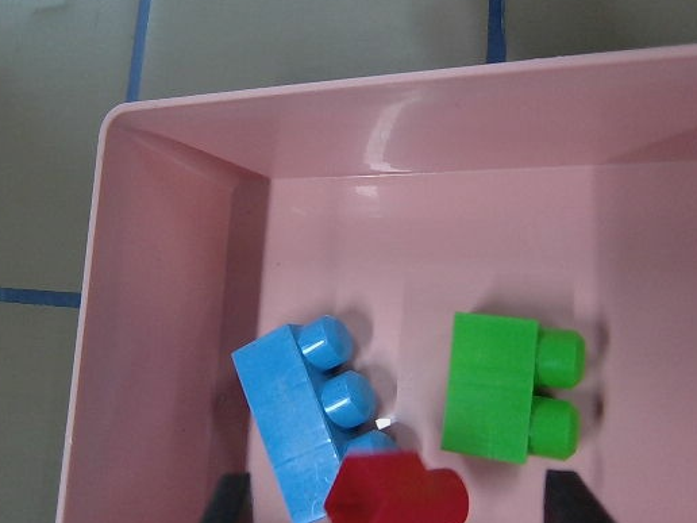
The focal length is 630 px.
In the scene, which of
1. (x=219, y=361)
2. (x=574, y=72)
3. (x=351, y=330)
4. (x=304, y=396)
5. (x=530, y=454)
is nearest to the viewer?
(x=574, y=72)

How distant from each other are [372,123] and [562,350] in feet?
0.43

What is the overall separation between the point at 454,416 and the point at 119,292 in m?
0.17

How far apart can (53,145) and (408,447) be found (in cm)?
33.3

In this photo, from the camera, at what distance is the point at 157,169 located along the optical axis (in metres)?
0.33

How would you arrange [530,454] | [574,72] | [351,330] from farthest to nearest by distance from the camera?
[351,330] → [530,454] → [574,72]

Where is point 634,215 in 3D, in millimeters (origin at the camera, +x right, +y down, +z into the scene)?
(136, -22, 300)

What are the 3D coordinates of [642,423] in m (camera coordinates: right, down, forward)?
(0.134, 0.074, 0.286)

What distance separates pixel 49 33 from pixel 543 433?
0.45 metres

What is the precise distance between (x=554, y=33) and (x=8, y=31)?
0.41 meters

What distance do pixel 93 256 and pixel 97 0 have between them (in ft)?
0.85

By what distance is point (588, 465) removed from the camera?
29.2 cm

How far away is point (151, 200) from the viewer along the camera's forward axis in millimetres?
329

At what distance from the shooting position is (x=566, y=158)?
1.004 ft

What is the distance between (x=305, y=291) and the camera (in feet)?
1.18

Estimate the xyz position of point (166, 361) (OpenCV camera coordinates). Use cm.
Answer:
(-9.8, 5.4, 33.9)

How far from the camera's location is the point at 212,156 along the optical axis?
0.35 meters

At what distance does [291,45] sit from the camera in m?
0.39

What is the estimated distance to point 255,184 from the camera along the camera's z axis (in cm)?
38.4

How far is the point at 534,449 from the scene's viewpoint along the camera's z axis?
0.27 meters

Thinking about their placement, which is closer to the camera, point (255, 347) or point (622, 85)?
point (622, 85)

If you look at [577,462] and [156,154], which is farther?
[156,154]

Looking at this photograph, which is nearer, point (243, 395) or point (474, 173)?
point (474, 173)
